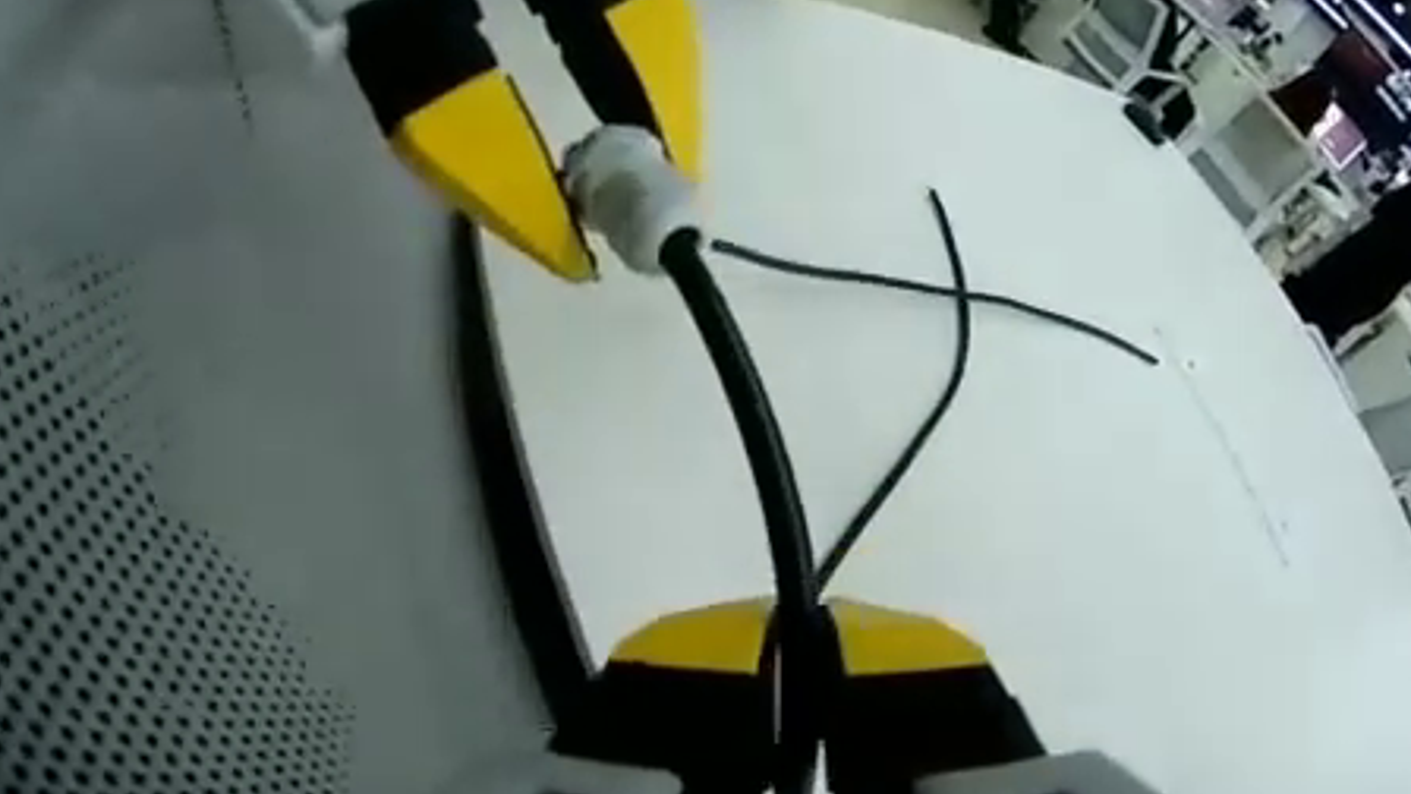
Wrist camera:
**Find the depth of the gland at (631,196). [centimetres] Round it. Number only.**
12

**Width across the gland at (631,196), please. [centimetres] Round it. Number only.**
2

